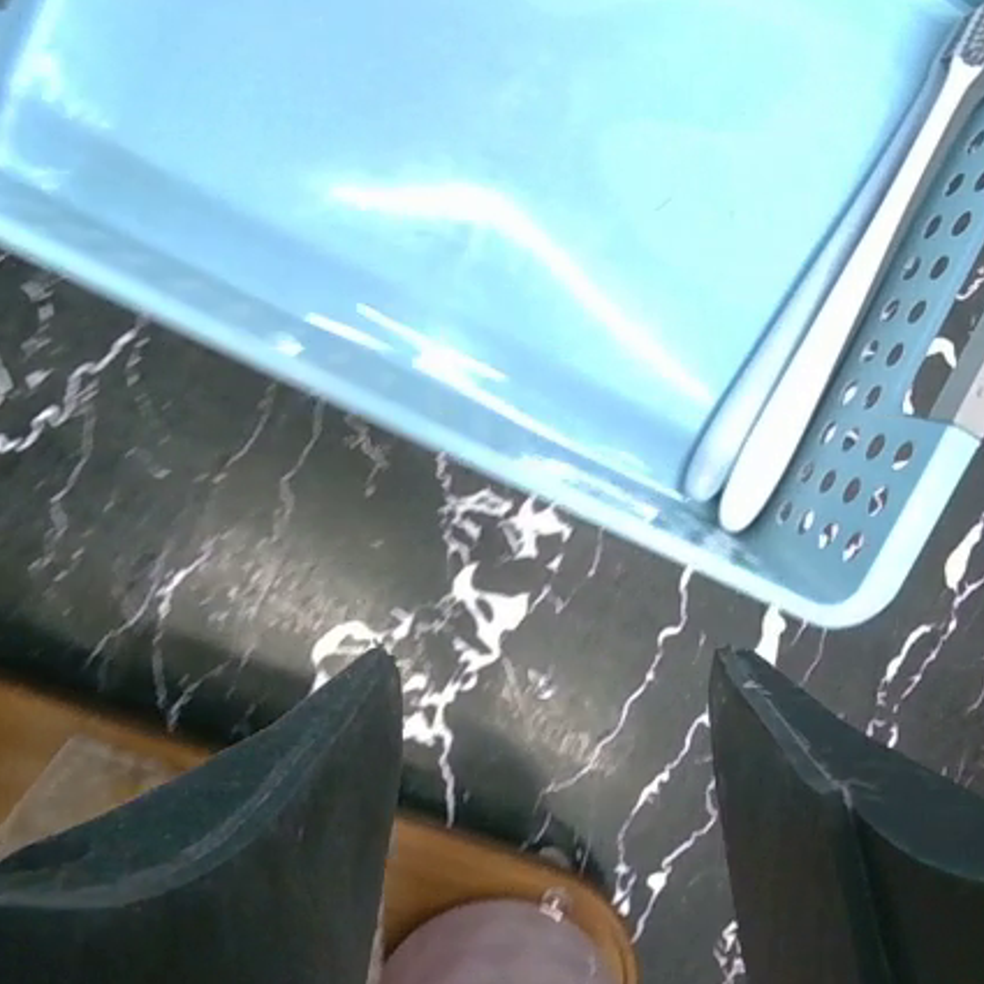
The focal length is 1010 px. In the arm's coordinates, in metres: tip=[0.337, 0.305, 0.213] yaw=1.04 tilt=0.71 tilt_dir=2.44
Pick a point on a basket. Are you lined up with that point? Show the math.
Basket: at (75, 107)
Where the gripper would land if it went straight down: (474, 493)
Error right in the image ≈ -0.114 m
Error up in the image ≈ 0.117 m
Image right, in the arm's axes = (cos(yaw), sin(yaw)) = (cos(1.04), sin(1.04)) = (0.506, 0.862)
Image up, in the arm's axes = (-sin(yaw), cos(yaw)) = (-0.862, 0.506)
Move = error right · image right + error up · image up = -0.114 · (0.506, 0.862) + 0.117 · (-0.862, 0.506) = (-0.159, -0.039) m
Target = tip + move = (0.337, 0.305) + (-0.159, -0.039) = (0.178, 0.266) m
Length of the move = √((-0.159)² + (-0.039)²) = 0.164 m
Lined up (within 0.02 m)? 0.164 ≥ 0.02, so no
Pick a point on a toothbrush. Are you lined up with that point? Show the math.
Toothbrush: at (982, 45)
Where the gripper would land if it went straight down: (474, 493)
Error right in the image ≈ 0.161 m
Error up in the image ≈ 0.142 m
Image right, in the arm's axes = (cos(yaw), sin(yaw)) = (cos(1.04), sin(1.04)) = (0.506, 0.862)
Image up, in the arm's axes = (-sin(yaw), cos(yaw)) = (-0.862, 0.506)
Move = error right · image right + error up · image up = 0.161 · (0.506, 0.862) + 0.142 · (-0.862, 0.506) = (-0.041, 0.211) m
Target = tip + move = (0.337, 0.305) + (-0.041, 0.211) = (0.296, 0.516) m
Length of the move = √((-0.041)² + 0.211²) = 0.215 m
Lined up (within 0.02 m)? 0.215 ≥ 0.02, so no
